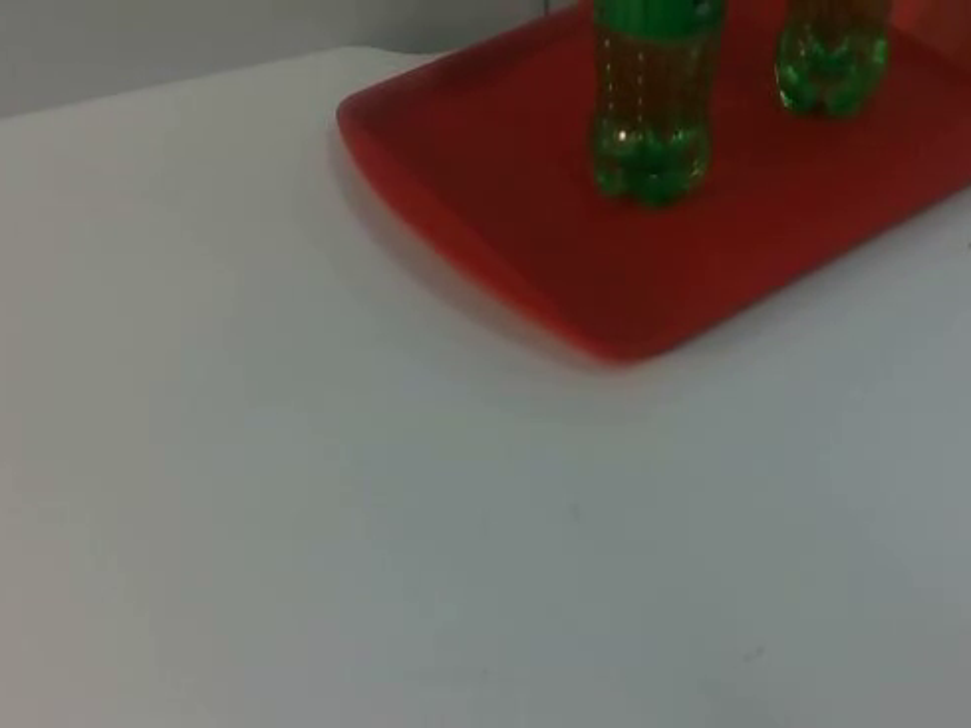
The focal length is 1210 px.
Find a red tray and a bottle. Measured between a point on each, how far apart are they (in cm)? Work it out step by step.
Red tray: pixel (471, 143), depth: about 67.0 cm
Bottle: pixel (656, 44), depth: about 56.1 cm
Difference in the image plane: about 9.2 cm
Depth difference = 67.0 - 56.1 = 10.9 cm
Total distance = sqrt(difference in the image plane^2 + depth difference^2) = sqrt(9.2^2 + 10.9^2) = 14.3 cm
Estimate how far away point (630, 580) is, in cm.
48.6
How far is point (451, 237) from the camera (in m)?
0.587
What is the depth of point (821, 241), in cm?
60.9
